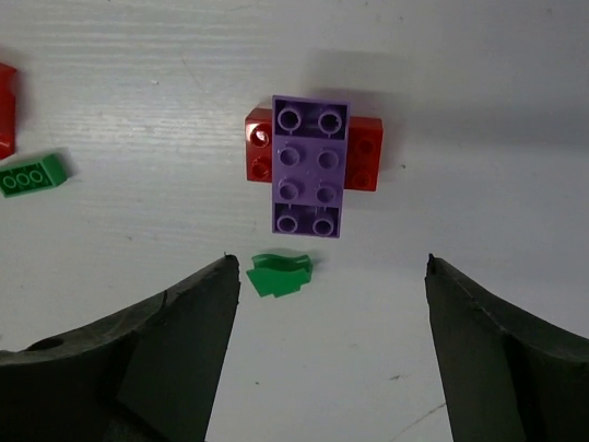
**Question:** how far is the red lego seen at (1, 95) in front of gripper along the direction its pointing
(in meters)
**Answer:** Roughly 0.092 m ahead of the tips.

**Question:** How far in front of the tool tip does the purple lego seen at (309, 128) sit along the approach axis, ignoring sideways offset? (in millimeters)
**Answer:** 61 mm more.

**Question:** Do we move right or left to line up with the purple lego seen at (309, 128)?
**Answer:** left

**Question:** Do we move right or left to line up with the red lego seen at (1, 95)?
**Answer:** Left.

